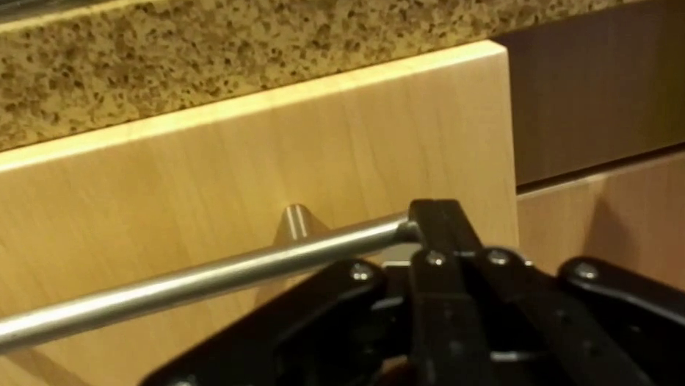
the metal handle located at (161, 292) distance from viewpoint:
0.166 m
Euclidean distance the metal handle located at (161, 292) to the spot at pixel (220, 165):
0.044 m
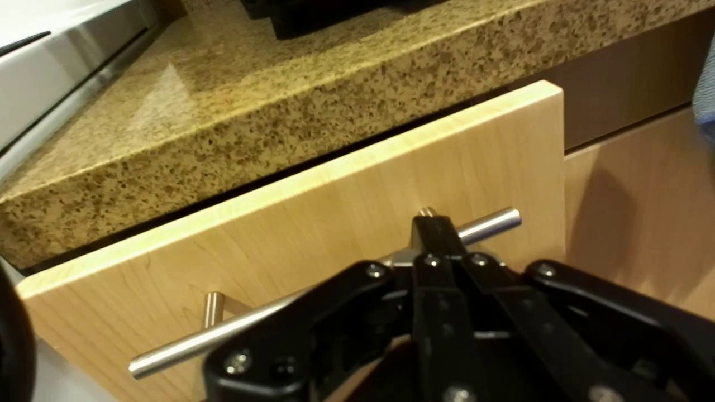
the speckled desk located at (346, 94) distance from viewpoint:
0.213 m
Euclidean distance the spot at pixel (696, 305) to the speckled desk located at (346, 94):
0.519 m
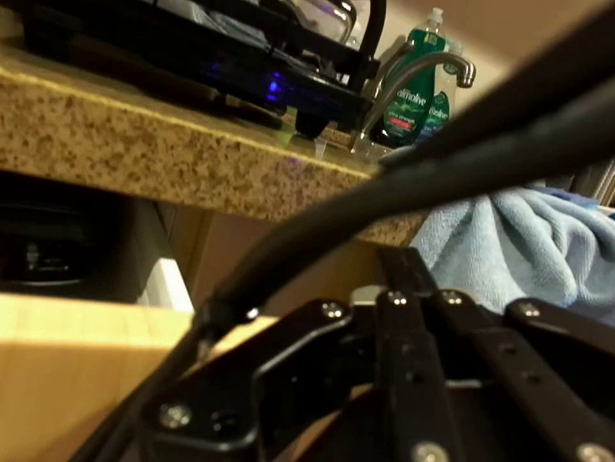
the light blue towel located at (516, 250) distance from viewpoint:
0.313 m
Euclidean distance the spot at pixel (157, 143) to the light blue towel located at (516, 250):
0.236 m
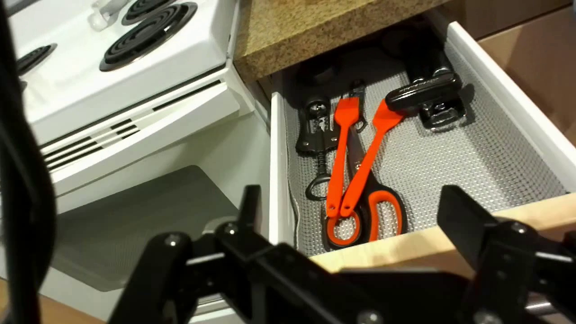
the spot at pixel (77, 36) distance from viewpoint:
0.804 m
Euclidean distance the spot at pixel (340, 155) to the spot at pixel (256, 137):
0.149 m
